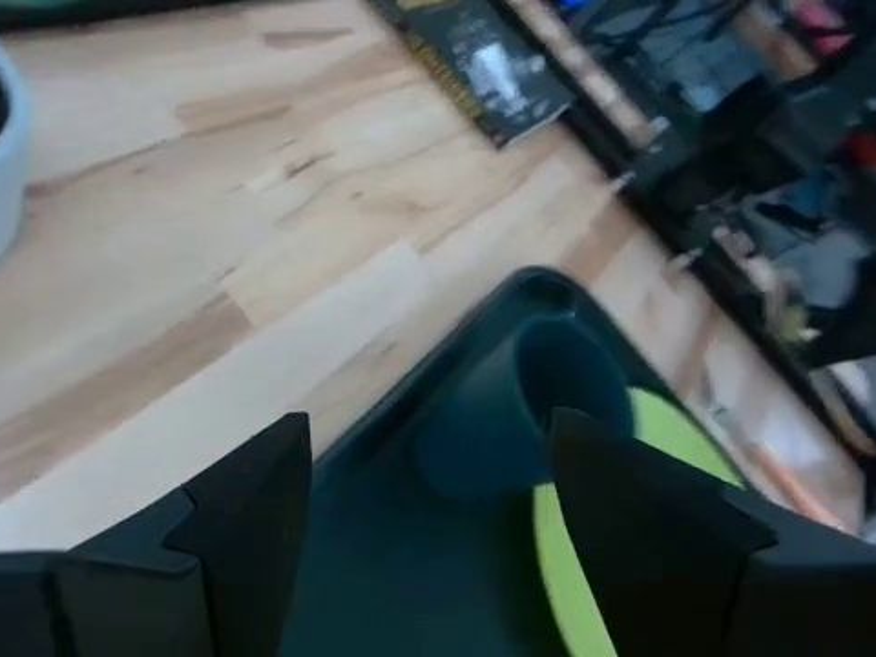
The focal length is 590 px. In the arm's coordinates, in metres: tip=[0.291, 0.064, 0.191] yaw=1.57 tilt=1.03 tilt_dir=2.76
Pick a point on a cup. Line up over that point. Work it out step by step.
Cup: at (546, 371)
Spot straight below the gripper: (160, 592)
Gap right in the picture ≈ 0.164 m
Gap up in the picture ≈ 0.113 m
Picture right, in the arm's axes = (cos(yaw), sin(yaw)) = (cos(1.57), sin(1.57)) = (0.001, 1.000)
Picture up, in the arm's axes = (-sin(yaw), cos(yaw)) = (-1.000, 0.001)
Move = gap right × picture right + gap up × picture up = 0.164 × (0.001, 1.000) + 0.113 × (-1.000, 0.001) = (-0.113, 0.164) m
Goal = tip + move = (0.291, 0.064) + (-0.113, 0.164) = (0.178, 0.228) m
Distance to move = √((-0.113)² + 0.164²) = 0.199 m
Lined up to begin with (within 0.02 m)? 0.199 ≥ 0.02, so no
